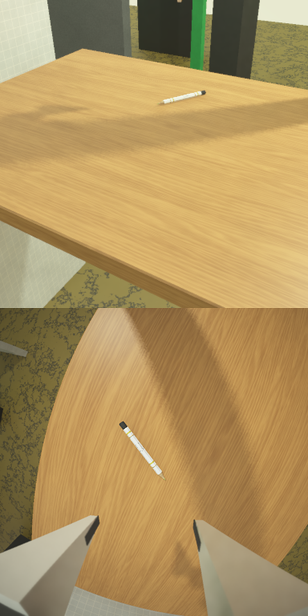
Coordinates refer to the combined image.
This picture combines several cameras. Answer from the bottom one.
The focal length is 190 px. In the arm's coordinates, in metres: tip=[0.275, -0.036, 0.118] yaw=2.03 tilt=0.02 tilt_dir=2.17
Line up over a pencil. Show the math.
Pencil: pixel (141, 449)
Going straight down, the gripper lands at: (154, 454)
Error right in the image ≈ -0.021 m
Error up in the image ≈ 0.008 m
Image right, in the arm's axes = (cos(yaw), sin(yaw)) = (cos(2.03), sin(2.03)) = (-0.443, 0.896)
Image up, in the arm's axes = (-sin(yaw), cos(yaw)) = (-0.896, -0.443)
Move = error right × image right + error up × image up = -0.021 × (-0.443, 0.896) + 0.008 × (-0.896, -0.443) = (0.002, -0.022) m
Target = tip + move = (0.275, -0.036) + (0.002, -0.022) = (0.277, -0.058) m
Length of the move = √(0.002² + (-0.022)²) = 0.022 m
Lined up to begin with (within 0.02 m)? 0.022 ≥ 0.02, so no
